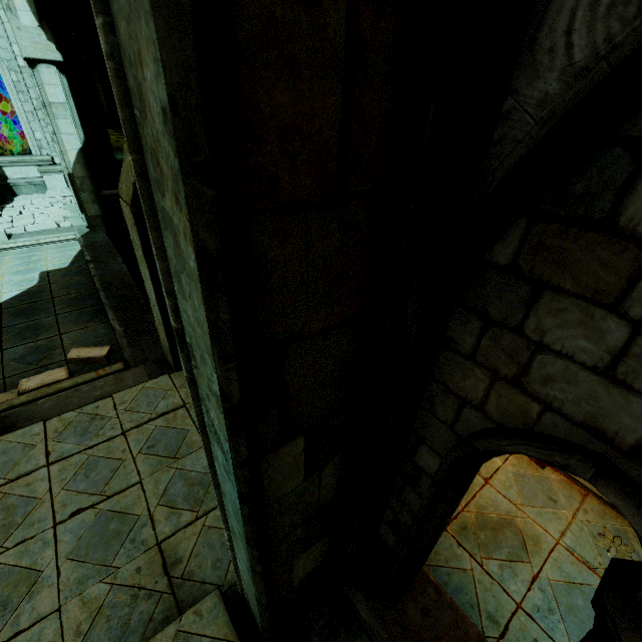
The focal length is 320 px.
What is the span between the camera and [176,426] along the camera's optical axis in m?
4.87

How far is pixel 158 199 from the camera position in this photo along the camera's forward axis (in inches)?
40.0

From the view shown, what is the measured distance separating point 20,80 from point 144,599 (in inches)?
751

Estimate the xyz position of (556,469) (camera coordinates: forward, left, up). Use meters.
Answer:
(4.69, -3.44, -2.18)

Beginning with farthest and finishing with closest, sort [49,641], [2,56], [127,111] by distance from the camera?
[2,56]
[49,641]
[127,111]

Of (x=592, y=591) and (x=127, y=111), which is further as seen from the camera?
(x=592, y=591)

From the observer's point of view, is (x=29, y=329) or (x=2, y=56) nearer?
(x=29, y=329)

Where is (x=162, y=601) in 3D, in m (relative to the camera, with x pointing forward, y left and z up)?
(3.17, 1.57, -2.77)

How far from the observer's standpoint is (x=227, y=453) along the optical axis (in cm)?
147

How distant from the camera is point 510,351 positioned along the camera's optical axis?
53.1 inches

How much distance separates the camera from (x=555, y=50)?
86 centimetres

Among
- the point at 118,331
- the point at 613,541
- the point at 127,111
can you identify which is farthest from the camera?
the point at 118,331

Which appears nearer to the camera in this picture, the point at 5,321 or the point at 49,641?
the point at 49,641

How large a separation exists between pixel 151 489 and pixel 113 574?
896 mm

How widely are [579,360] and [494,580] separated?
3.72 m

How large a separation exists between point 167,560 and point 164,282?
369 cm

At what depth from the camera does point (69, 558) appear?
11.3 ft

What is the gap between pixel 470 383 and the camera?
1552 mm

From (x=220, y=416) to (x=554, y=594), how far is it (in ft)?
14.5

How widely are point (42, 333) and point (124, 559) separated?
5.30 metres

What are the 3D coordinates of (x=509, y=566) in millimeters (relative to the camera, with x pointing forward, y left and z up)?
(3641, -2133, -2782)

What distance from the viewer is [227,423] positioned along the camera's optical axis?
3.54 feet

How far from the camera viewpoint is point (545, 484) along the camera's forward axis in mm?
4480
